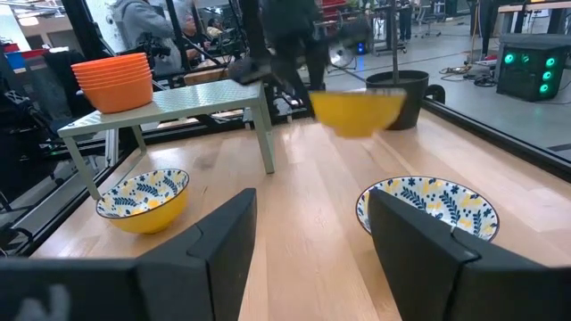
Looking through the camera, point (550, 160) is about 42.8 centimetres away.
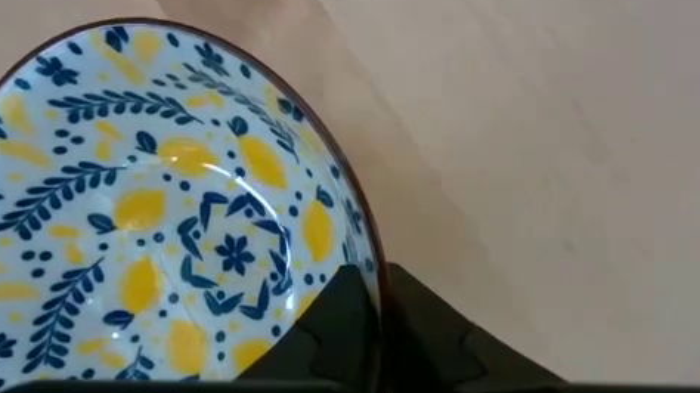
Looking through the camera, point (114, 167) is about 14.8 centimetres away.
